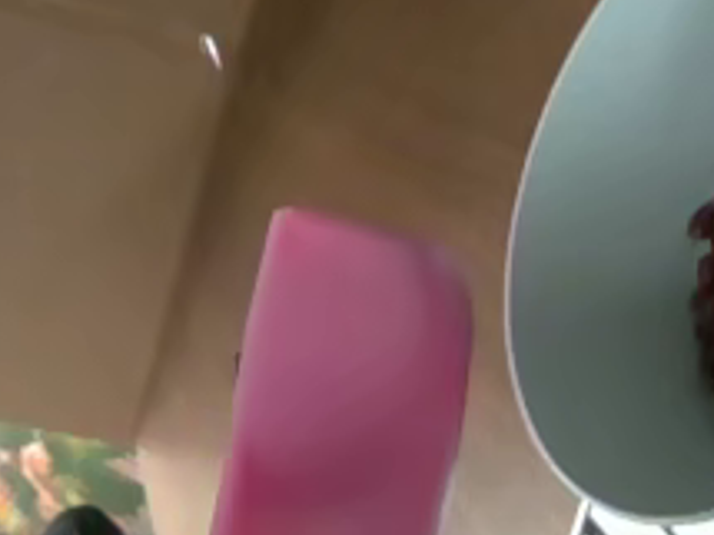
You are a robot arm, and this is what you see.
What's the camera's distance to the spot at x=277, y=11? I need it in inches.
35.7
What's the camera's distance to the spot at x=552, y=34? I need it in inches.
17.7
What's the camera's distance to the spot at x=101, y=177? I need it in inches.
39.6
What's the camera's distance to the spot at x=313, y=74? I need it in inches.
29.8
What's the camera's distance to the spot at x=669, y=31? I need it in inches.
9.5
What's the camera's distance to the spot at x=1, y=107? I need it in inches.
37.8
